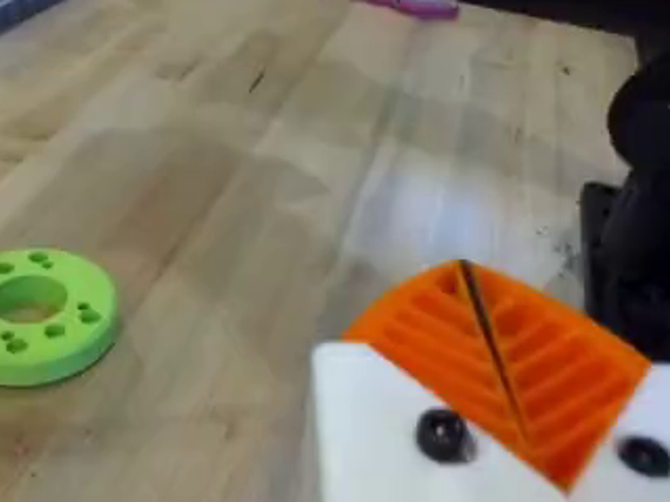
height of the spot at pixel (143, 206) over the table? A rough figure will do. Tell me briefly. Its height is 0 centimetres.
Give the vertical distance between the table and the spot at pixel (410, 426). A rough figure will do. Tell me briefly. It's 21 centimetres up.
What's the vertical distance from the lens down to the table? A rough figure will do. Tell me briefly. The camera is at 28 centimetres.
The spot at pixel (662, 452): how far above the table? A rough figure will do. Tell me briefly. It's 21 centimetres up.
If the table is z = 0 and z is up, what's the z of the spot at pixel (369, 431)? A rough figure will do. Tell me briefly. Its height is 21 centimetres.
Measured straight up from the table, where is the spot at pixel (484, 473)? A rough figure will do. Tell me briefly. Its height is 21 centimetres.
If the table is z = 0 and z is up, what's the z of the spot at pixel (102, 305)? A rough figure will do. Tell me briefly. It's 2 centimetres up.
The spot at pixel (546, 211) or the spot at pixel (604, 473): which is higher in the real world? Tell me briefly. The spot at pixel (604, 473) is higher.
